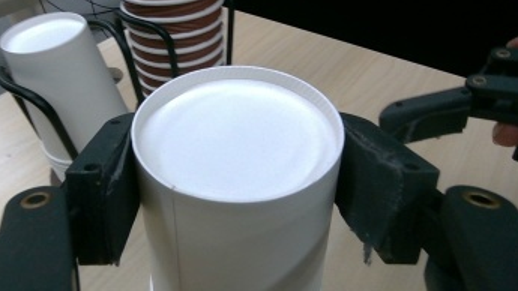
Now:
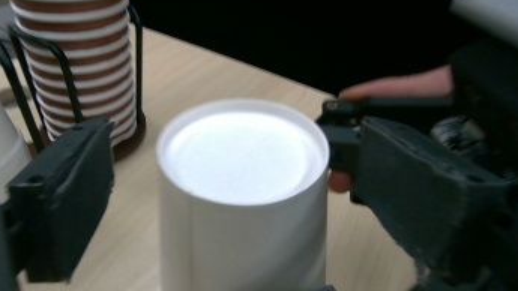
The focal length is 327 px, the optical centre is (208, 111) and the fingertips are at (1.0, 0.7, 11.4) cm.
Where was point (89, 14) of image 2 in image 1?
out of view
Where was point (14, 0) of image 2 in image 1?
out of view
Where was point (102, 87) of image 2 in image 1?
[196, 66]
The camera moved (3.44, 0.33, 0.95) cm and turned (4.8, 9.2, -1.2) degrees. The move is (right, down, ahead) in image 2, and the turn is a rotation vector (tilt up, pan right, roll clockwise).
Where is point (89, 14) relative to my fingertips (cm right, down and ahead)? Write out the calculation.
In image 1: out of view, so can't triangulate
Depth ≈ 23.3 cm
Right of the camera = (x − centre x) × depth ÷ focal length = (89 − 208) × 23.3 ÷ 327 = -8.5 cm
Down from the camera = (y − centre y) × depth ÷ focal length = (14 − 111) × 23.3 ÷ 327 = -6.9 cm
Offset = (right, down, depth) − fingertips = (-8.5, -6.9, 23.3) − (1.0, 0.7, 11.4) = (-9.5, -7.6, 11.9) cm
Between the fingers? no
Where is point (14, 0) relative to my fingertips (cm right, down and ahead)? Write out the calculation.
In image 1: out of view, so can't triangulate
Depth ≈ 23.4 cm
Right of the camera ≈ -14.1 cm
Down from the camera ≈ -8.0 cm
Offset = (right, down, depth) − fingertips = (-14.1, -8.0, 23.4) − (1.0, 0.7, 11.4) = (-15.1, -8.7, 12.0) cm
Between the fingers? no
